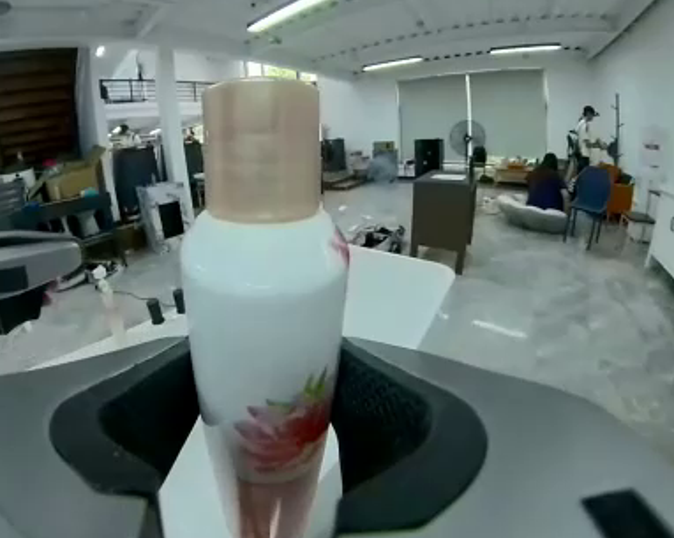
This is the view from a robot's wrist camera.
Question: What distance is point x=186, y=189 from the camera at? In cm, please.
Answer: Its depth is about 291.6 cm.

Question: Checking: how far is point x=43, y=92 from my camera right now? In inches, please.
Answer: The camera is 62.9 in from point x=43, y=92.

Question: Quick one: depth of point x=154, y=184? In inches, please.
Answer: Its depth is about 100.6 in.

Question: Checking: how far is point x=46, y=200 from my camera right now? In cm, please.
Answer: It's about 172.2 cm away.

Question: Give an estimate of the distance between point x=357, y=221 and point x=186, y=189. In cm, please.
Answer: The distance is about 234.6 cm.

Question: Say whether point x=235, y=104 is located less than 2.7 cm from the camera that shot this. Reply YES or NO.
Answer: NO

